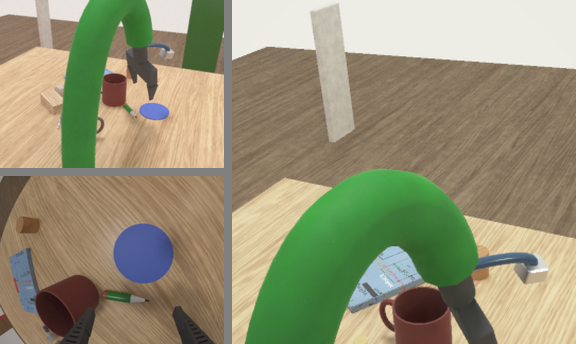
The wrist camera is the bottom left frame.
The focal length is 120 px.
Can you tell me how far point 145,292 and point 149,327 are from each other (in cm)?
8.6

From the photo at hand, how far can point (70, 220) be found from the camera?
0.231m

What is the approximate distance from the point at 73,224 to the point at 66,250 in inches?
2.20

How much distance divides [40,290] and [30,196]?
299 mm

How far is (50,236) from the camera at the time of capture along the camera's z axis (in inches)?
9.95

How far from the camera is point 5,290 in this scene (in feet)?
1.277

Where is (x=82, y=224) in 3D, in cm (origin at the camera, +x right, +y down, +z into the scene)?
(-6.0, -7.1, 22.4)

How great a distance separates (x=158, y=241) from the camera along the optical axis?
184 millimetres

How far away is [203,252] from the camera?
164mm

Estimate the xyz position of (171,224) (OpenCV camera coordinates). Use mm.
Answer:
(99, -62, 177)

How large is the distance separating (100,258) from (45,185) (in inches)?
10.40

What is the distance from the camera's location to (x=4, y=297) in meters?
0.411

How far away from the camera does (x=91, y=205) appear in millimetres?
214

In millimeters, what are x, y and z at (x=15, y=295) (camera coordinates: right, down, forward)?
(-394, 131, 352)

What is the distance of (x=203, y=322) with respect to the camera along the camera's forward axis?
0.571 ft

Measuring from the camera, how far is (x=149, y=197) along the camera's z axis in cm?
18.1
